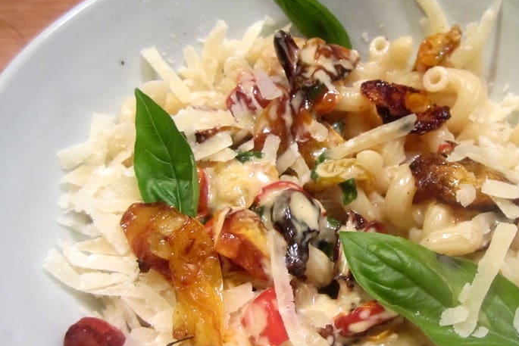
- will need to grip the roasted tomato at (181, 268), how wide is it
Give it in meters. Digits only.
= 0.018
- Estimate the actual length of the roasted tomato at (181, 268). Give it in meters. Digits only.
= 0.039
- wondering how long the grated parmesan cheese at (484, 276) is
Give it in meters. Digits only.
= 0.029
- Could you work out the distance between the grated parmesan cheese at (484, 276) and the roasted tomato at (181, 268)? Give it in meters. Digits only.
= 0.073
